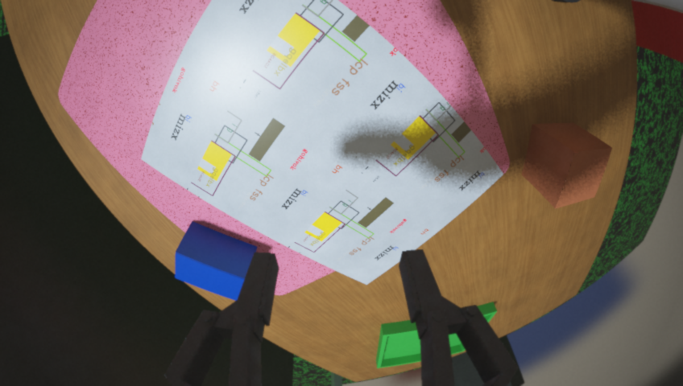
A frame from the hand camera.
To center on the sheet of paper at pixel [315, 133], the arm must translate left.
Measured against the claw, the block at pixel [213, 260] lies left.
The forward offset of the block at pixel [213, 260] from the gripper's fingertips along the gripper's pointing direction is 65 millimeters.
